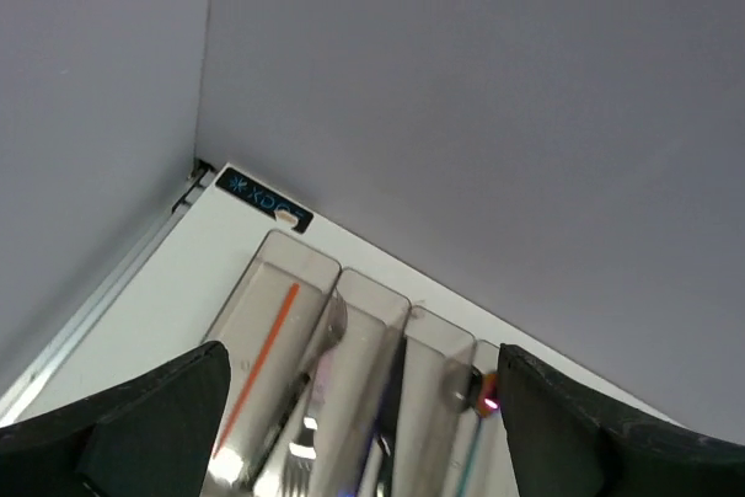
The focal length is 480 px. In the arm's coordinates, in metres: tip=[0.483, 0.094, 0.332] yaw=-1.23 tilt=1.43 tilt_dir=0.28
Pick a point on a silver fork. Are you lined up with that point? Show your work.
Silver fork: pixel (298, 464)
Spot straight below the gripper: (215, 495)
Error right in the picture ~ 0.067 m
Error up in the picture ~ 0.030 m
Picture right, in the arm's axes = (cos(yaw), sin(yaw)) = (cos(-1.23), sin(-1.23)) = (0.334, -0.942)
Picture up, in the arm's axes = (-sin(yaw), cos(yaw)) = (0.942, 0.334)
Move = error right * picture right + error up * picture up = 0.067 * (0.334, -0.942) + 0.030 * (0.942, 0.334) = (0.051, -0.053) m
Goal = tip + move = (0.483, 0.094) + (0.051, -0.053) = (0.534, 0.041) m
Distance to move = sqrt(0.051**2 + (-0.053)**2) = 0.074 m
Lined up (within 0.02 m)? 0.074 >= 0.02, so no
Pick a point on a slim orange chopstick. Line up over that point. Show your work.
Slim orange chopstick: pixel (290, 298)
Spot straight below the gripper: (215, 495)
Error right in the picture ~ 0.042 m
Error up in the picture ~ 0.193 m
Picture right, in the arm's axes = (cos(yaw), sin(yaw)) = (cos(-1.23), sin(-1.23)) = (0.334, -0.942)
Picture up, in the arm's axes = (-sin(yaw), cos(yaw)) = (0.942, 0.334)
Move = error right * picture right + error up * picture up = 0.042 * (0.334, -0.942) + 0.193 * (0.942, 0.334) = (0.196, 0.025) m
Goal = tip + move = (0.483, 0.094) + (0.196, 0.025) = (0.679, 0.119) m
Distance to move = sqrt(0.196**2 + 0.025**2) = 0.198 m
Lined up before moving (within 0.02 m)? 0.198 >= 0.02, so no
